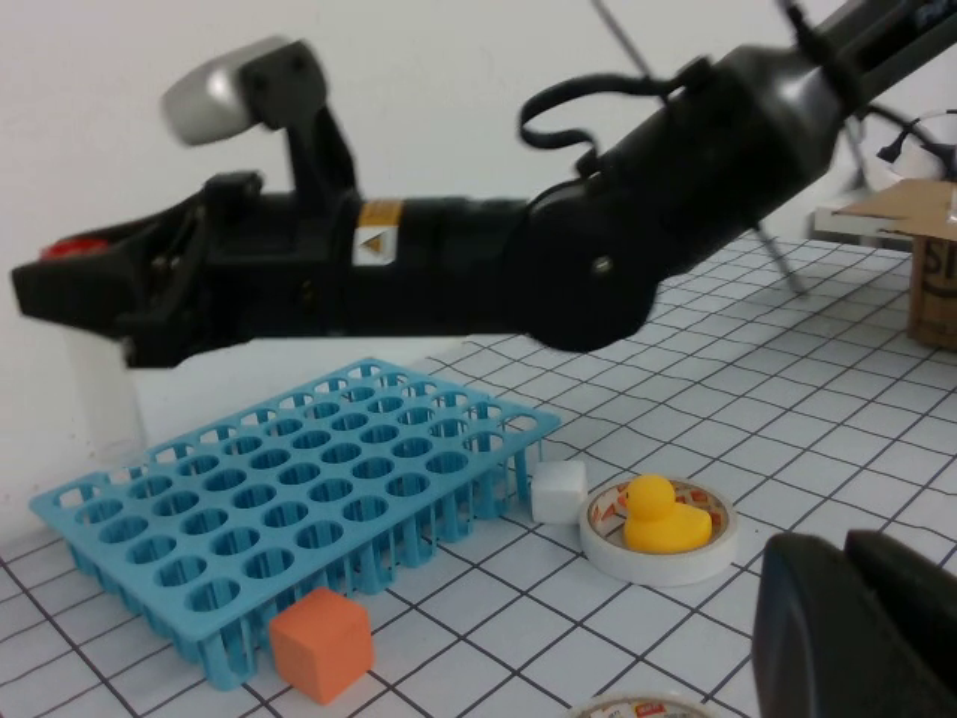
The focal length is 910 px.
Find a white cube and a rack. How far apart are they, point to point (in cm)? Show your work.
White cube: pixel (557, 491), depth ≈ 56.4 cm
Rack: pixel (301, 495), depth ≈ 53.4 cm
Offset in the image plane ≈ 15.2 cm
Depth offset = 56.4 - 53.4 = 3.0 cm
Total distance = √(offset in the image plane² + depth offset²) = √(15.2² + 3.0²) = 15.5 cm
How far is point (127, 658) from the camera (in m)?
0.48
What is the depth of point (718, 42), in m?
1.04
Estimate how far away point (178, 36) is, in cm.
61.6
